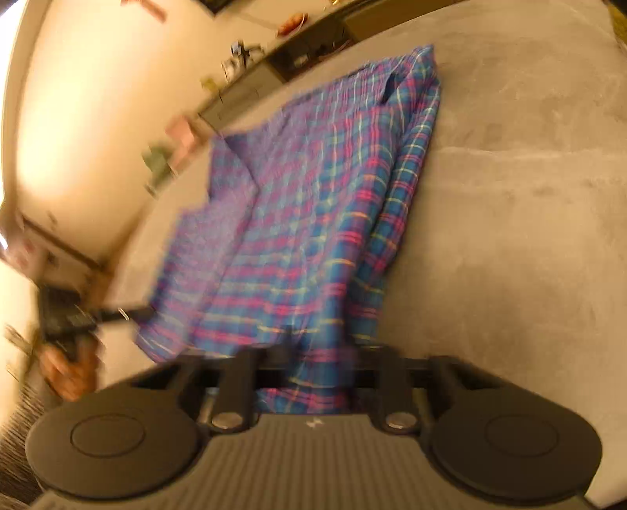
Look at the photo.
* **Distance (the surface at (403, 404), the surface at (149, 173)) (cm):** 296.6
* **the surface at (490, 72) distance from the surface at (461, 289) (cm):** 23.9
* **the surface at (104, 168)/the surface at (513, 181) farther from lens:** surface at (104, 168)
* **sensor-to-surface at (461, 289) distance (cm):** 14.3
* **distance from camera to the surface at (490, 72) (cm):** 20.6
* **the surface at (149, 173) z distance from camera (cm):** 235.0
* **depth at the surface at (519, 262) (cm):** 12.8
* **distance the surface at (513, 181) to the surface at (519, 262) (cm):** 5.9
